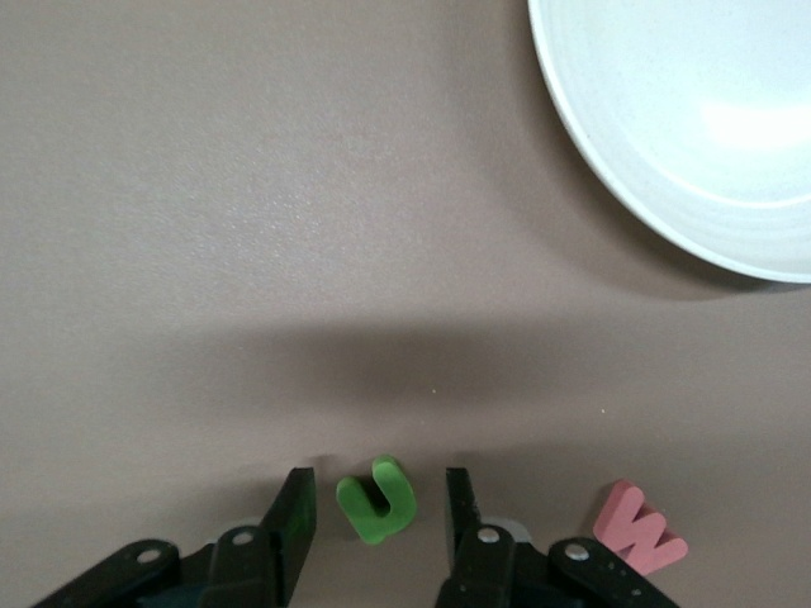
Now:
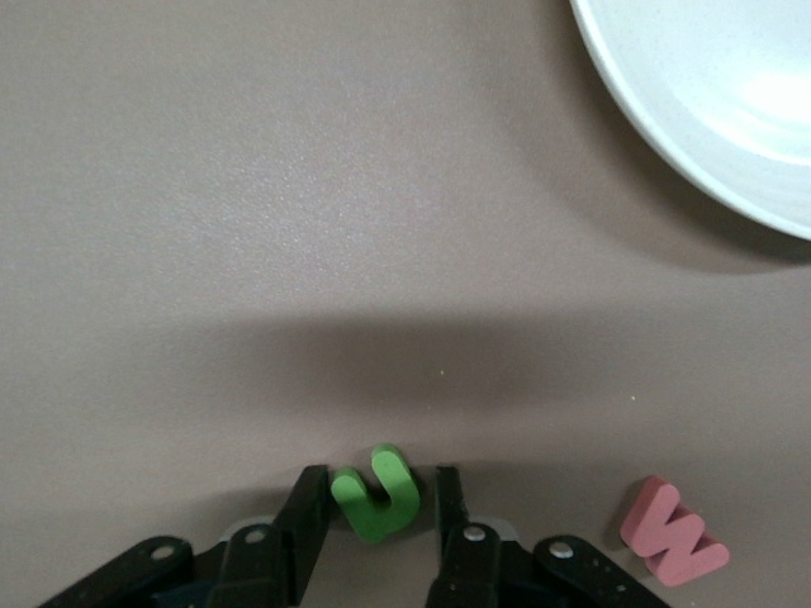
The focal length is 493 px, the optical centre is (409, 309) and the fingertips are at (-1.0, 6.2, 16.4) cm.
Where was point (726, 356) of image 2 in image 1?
[683, 373]
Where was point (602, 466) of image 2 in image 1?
[576, 471]
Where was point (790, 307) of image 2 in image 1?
[737, 329]
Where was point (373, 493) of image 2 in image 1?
[373, 499]
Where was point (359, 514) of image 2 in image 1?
[361, 519]
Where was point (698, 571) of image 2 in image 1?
[661, 563]
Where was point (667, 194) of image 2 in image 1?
[629, 232]
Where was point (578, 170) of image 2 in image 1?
[551, 211]
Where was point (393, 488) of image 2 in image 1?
[392, 494]
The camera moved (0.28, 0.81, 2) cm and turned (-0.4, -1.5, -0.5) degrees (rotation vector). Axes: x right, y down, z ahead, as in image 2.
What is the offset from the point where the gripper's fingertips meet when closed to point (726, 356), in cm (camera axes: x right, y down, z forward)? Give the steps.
Same point in image 1: (683, 373)
Lens distortion: small
With the camera's turn undone = (683, 373) rotated by (0.4, 1.5, 0.5) degrees = (699, 373)
Parallax in x = 699 - 726 = -27 px
Pixels from centre = 699 - 409 = 290 px
Depth = (focal length · move right - pixels from centre · move ahead) / parallax = (493 · 0.28 - 290 · 2) / (-27) = (138.04 - 580) / (-27) = -441.96 / (-27) = 16.4 cm
Right of the camera ≈ 10.7 cm
Down from the camera ≈ 1.6 cm
From the fingertips = (right, down, depth) - fingertips = (10.7, 1.6, 16.4) - (-1.0, 6.2, 16.4) = (11.7, -4.6, 0.0) cm
Is that point where the fingertips would close? no
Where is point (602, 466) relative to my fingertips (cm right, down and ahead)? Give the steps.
Same point in image 1: (576, 471)
Lens distortion: small
With the camera's turn undone = (576, 471) rotated by (0.4, 1.5, 0.5) degrees = (589, 470)
Parallax in x = 589 - 602 = -13 px
Pixels from centre = 589 - 409 = 180 px
Depth = (focal length · move right - pixels from centre · move ahead) / parallax = (493 · 0.28 - 180 · 2) / (-13) = (138.04 - 360) / (-13) = -221.96 / (-13) = 17.1 cm
Right of the camera = (x - centre x) · depth / focal length = (602 - 409) · 17.1 / 493 = 6.7 cm
Down from the camera = (y - centre y) · depth / focal length = (466 - 309) · 17.1 / 493 = 5.4 cm
From the fingertips = (right, down, depth) - fingertips = (6.7, 5.4, 17.1) - (-1.0, 6.2, 16.4) = (7.7, -0.8, 0.7) cm
Is that point where the fingertips would close? no
